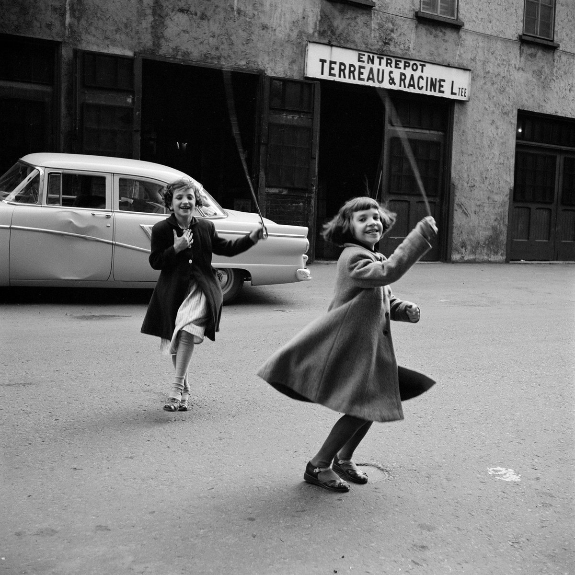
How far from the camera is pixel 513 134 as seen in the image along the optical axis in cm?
1683

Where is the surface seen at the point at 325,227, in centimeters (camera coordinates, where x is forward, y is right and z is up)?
(372, 18, 29)

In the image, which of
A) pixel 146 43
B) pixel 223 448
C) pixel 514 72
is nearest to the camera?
pixel 223 448

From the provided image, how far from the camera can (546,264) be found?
56.7 ft

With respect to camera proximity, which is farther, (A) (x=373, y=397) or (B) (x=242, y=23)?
(B) (x=242, y=23)

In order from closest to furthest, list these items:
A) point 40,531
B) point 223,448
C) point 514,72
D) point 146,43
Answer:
point 40,531 < point 223,448 < point 146,43 < point 514,72

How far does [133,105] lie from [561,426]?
9.83 meters

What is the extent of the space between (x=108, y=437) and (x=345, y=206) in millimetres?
1868

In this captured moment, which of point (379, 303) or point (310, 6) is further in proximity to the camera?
point (310, 6)

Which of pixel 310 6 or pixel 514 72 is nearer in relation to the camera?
pixel 310 6

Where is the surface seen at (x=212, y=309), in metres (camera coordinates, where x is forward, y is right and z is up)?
(4.80, -0.47, -0.14)

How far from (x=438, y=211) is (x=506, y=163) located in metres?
2.01

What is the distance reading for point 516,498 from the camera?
349 cm

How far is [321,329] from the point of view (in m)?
3.49

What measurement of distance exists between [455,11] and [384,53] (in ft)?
7.06

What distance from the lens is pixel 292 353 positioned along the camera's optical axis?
349 centimetres

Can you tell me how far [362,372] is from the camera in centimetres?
338

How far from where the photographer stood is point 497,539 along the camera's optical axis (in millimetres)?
3057

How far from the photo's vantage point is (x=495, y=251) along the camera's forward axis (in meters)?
17.0

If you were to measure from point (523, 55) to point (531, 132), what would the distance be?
1726 mm

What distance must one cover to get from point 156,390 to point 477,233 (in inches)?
496

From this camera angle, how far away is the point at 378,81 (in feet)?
48.4

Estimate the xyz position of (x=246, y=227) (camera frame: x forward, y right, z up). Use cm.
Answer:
(913, -49, 72)
